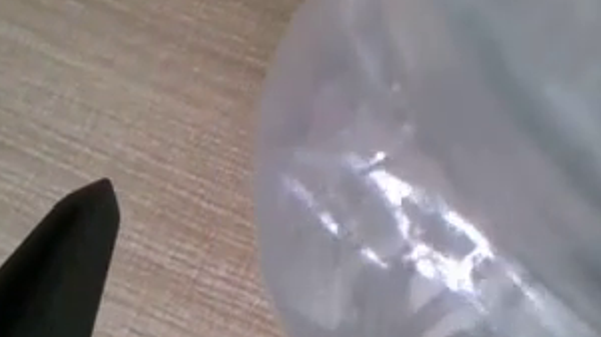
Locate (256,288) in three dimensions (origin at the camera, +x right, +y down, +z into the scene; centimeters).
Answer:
(-1.4, 3.8, 20.3)

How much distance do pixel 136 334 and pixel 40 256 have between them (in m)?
0.109

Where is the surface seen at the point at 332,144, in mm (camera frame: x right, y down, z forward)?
(11, -7, 213)

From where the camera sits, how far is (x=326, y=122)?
0.217 m

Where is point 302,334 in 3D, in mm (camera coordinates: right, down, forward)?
(1, 51, 196)

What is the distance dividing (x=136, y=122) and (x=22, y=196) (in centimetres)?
4.4

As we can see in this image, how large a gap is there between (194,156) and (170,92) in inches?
1.00

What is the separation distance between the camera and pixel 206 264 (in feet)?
0.676

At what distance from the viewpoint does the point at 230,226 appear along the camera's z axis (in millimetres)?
210

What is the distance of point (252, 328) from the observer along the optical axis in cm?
19.9

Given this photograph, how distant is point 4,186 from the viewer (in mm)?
218

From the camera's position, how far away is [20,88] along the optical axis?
0.759ft

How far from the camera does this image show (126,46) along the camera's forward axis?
0.235 m

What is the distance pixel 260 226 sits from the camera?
0.687 feet

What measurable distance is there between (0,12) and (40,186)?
0.230ft

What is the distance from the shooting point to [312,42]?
23.3 centimetres

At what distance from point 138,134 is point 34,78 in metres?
0.044
